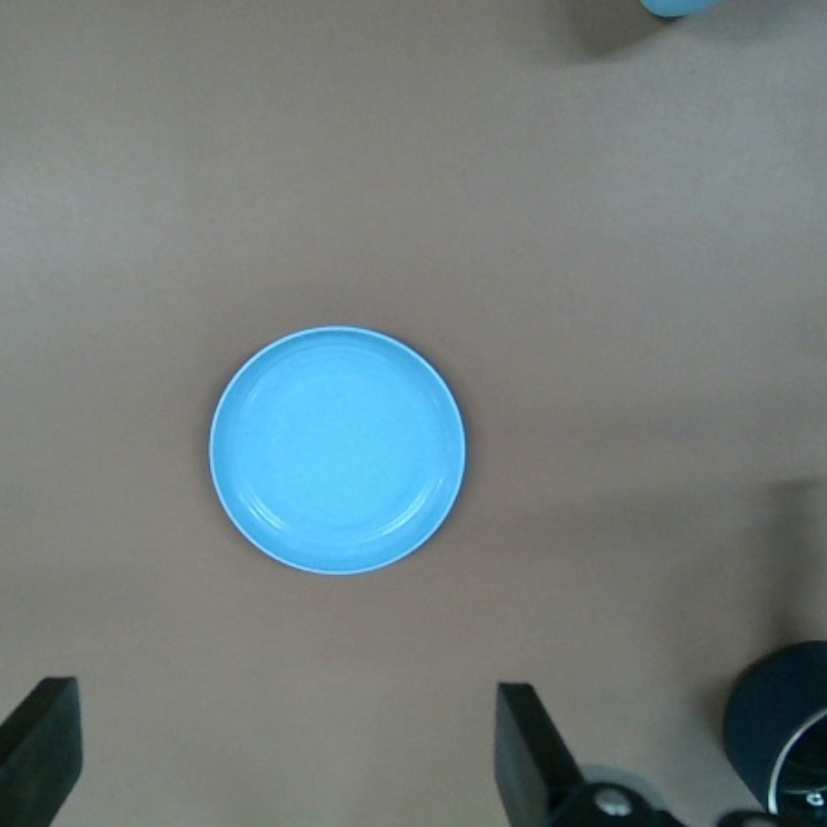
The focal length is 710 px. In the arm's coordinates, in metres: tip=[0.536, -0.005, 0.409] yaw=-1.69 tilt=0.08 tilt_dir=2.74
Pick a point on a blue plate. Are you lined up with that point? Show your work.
Blue plate: at (339, 451)
Where the gripper would land: (334, 417)
Error right in the picture ≈ 0.003 m
Error up in the picture ≈ -0.028 m
Picture right, in the arm's axes = (cos(yaw), sin(yaw)) = (cos(-1.69), sin(-1.69)) = (-0.119, -0.993)
Picture up, in the arm's axes = (-sin(yaw), cos(yaw)) = (0.993, -0.119)
Move = error right × picture right + error up × picture up = 0.003 × (-0.119, -0.993) + (-0.028) × (0.993, -0.119) = (-0.028, 0.000) m
Goal = tip + move = (0.536, -0.005) + (-0.028, 0.000) = (0.508, -0.005) m
Distance to move = √((-0.028)² + 0.000²) = 0.028 m
Lined up (within 0.02 m)? 0.028 ≥ 0.02, so no
